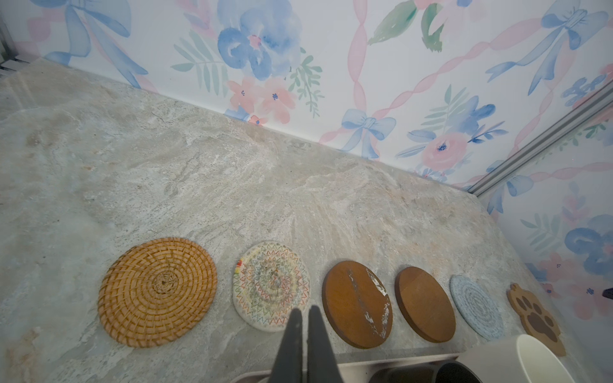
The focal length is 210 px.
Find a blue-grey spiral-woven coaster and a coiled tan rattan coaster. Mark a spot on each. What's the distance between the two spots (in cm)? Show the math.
Blue-grey spiral-woven coaster: at (475, 305), depth ≈ 39.8 cm
Coiled tan rattan coaster: at (158, 289), depth ≈ 22.8 cm
Offset across the image ≈ 48.5 cm
Depth offset = 39.8 - 22.8 = 17.0 cm
Total distance = sqrt(offset across the image^2 + depth offset^2) = sqrt(48.5^2 + 17.0^2) = 51.4 cm
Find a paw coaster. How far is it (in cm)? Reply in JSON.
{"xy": [539, 323], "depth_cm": 43.8}
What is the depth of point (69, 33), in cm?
36.1
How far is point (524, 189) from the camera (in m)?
0.646
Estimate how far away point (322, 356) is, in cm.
6.7
